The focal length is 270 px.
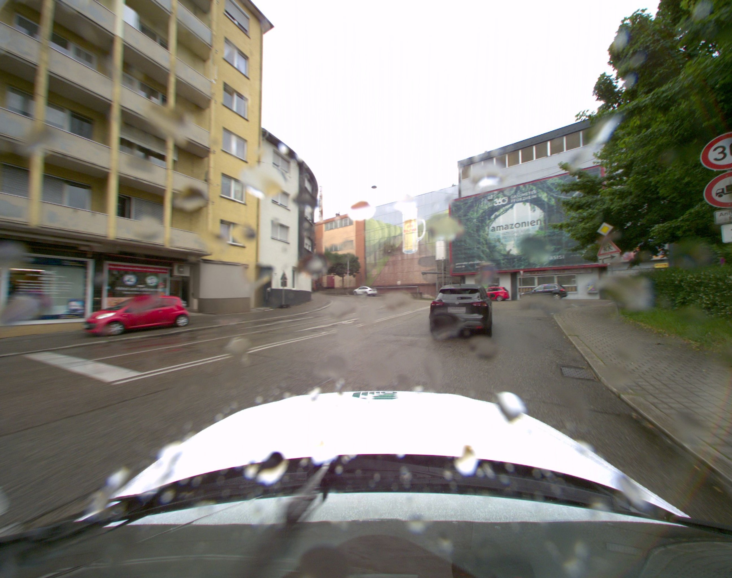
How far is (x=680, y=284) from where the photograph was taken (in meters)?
9.20

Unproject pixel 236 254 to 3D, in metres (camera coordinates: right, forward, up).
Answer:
(-8.88, 18.05, 2.11)

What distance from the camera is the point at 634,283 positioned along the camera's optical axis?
42.4 ft

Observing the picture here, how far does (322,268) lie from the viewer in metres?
64.3

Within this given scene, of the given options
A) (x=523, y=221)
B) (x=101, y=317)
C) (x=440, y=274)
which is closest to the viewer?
(x=101, y=317)

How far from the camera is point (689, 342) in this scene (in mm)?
6059

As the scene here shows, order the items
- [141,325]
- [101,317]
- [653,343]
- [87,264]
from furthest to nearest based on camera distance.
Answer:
[87,264], [141,325], [101,317], [653,343]

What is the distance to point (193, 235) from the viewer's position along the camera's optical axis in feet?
48.2

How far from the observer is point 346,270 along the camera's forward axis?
53.9 meters

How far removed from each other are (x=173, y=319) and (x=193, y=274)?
458 cm

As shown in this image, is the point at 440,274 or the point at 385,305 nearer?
the point at 385,305

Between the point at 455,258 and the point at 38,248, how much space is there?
34.8m

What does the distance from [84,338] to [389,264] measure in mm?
45334

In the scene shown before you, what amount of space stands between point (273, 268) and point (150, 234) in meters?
8.72

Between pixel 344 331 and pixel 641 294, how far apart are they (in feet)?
46.3

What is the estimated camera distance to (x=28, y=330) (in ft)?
35.3

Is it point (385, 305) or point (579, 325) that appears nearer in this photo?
point (579, 325)

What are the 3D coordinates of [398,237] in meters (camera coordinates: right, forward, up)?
(5.25, 51.60, 9.26)

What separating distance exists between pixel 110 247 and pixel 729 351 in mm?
20392

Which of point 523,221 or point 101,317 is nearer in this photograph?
point 101,317

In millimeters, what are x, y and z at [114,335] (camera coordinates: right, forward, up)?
(-9946, 10630, -1861)

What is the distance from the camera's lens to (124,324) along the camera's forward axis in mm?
11029

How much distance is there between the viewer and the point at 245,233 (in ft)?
61.3
